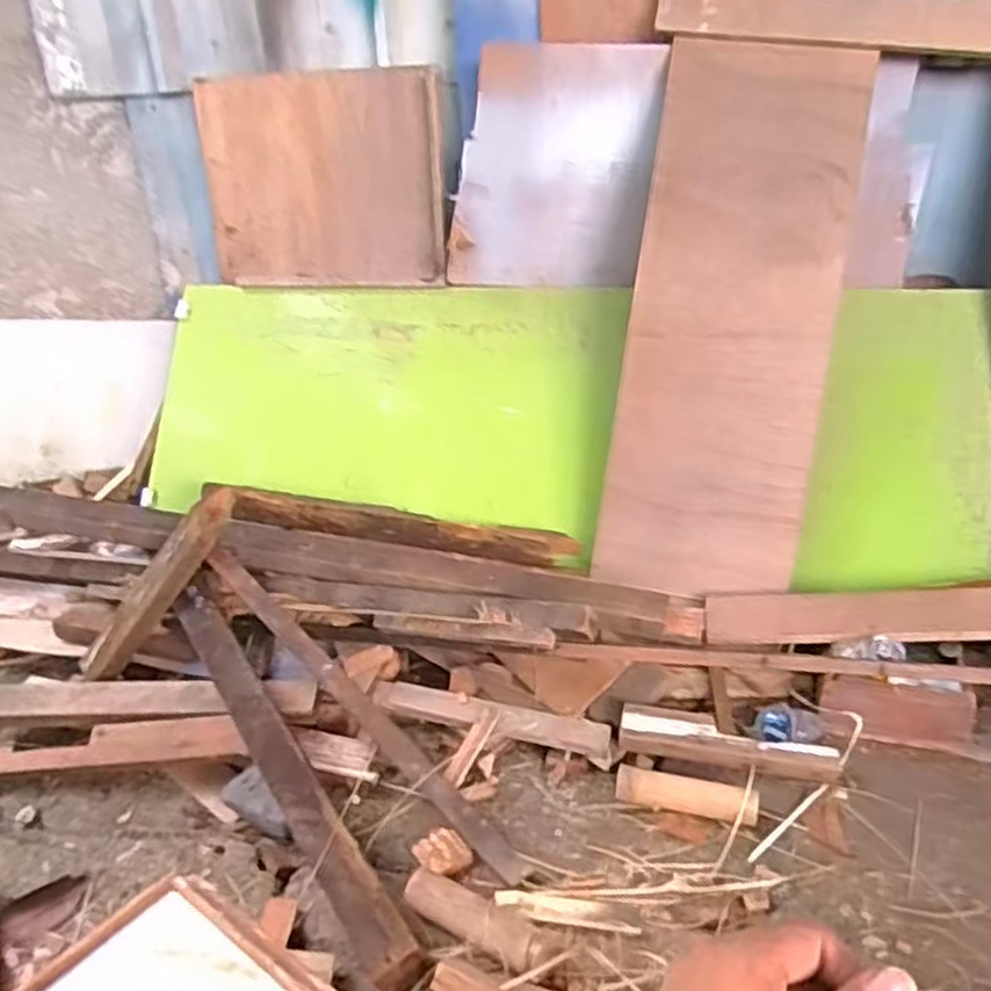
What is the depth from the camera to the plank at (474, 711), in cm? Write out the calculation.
Edge pixels: (374, 691), (613, 746)
Physical span across the line of sight ≈ 37.8 cm
Span in the image = √((613 - 374)² + (746 - 691)²) = 245 px
Focal length ≈ 830 px
Depth = focal length · physical span / span in the image = 830 · 37.8 / 245 = 128.1 cm
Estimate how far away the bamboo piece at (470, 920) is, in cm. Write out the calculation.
Edge pixels: (409, 878), (545, 961)
Physical span across the line of sight ≈ 18.8 cm
Span in the image = √((545 - 409)² + (961 - 878)²) = 159 px
Depth = focal length · physical span / span in the image = 830 · 18.8 / 159 = 98.1 cm
